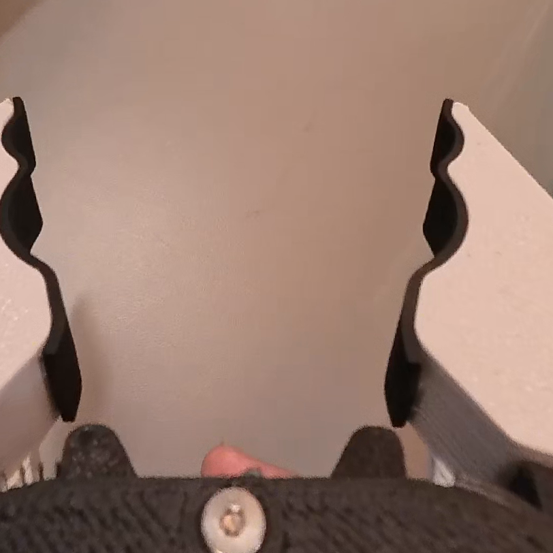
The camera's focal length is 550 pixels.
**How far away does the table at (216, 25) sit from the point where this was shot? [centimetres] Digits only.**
25.2

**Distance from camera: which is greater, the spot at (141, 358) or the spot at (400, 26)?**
spot at (400, 26)

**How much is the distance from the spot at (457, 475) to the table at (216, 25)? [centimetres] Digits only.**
23.5

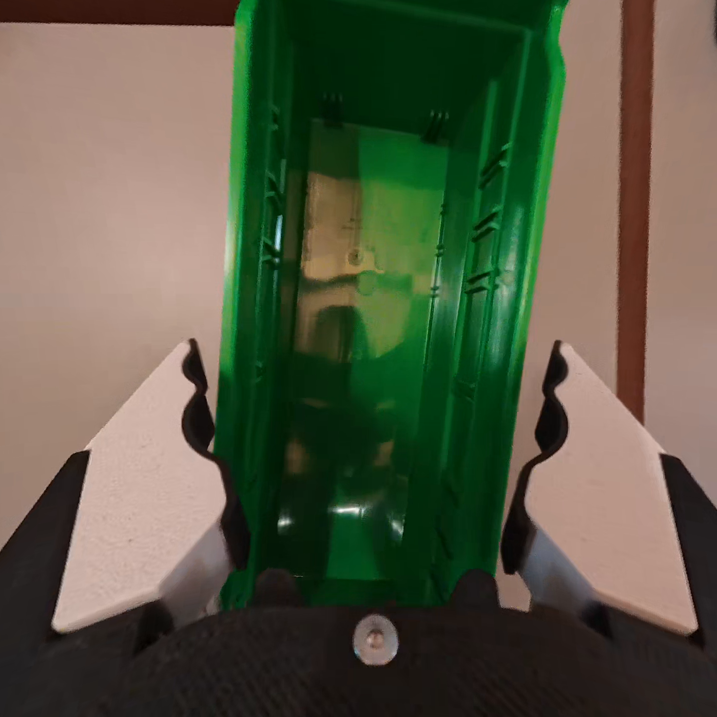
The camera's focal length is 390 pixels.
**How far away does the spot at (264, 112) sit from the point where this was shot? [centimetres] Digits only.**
13.5

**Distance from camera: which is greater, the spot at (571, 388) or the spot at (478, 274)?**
spot at (478, 274)

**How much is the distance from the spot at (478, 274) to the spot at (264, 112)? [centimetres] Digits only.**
9.8

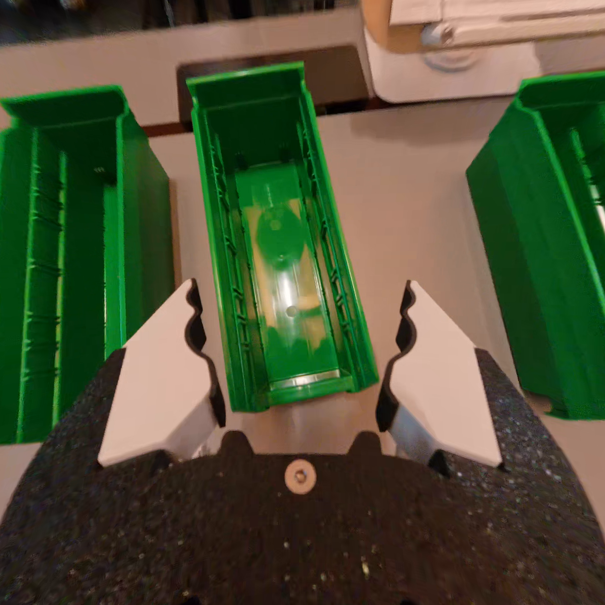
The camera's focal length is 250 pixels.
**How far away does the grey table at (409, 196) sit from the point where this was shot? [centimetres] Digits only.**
31.4

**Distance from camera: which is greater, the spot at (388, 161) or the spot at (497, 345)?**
spot at (388, 161)

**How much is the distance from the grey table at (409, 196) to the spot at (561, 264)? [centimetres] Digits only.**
16.6

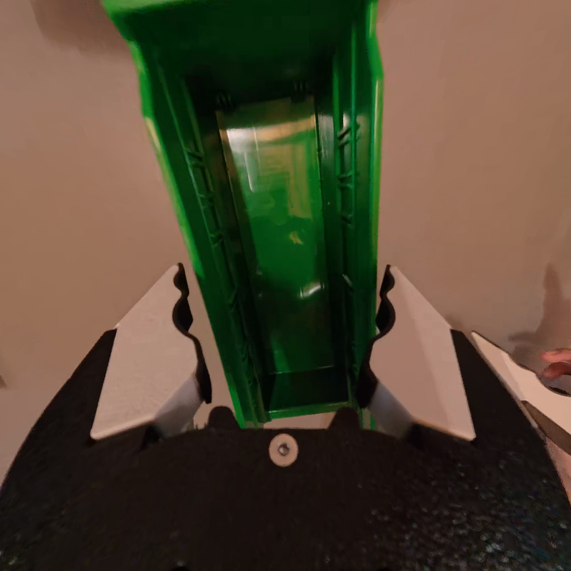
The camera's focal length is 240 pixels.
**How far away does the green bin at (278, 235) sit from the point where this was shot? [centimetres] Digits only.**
20.4

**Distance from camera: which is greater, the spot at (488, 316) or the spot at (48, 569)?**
spot at (488, 316)

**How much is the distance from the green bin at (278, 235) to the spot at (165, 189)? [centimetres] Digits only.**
13.4

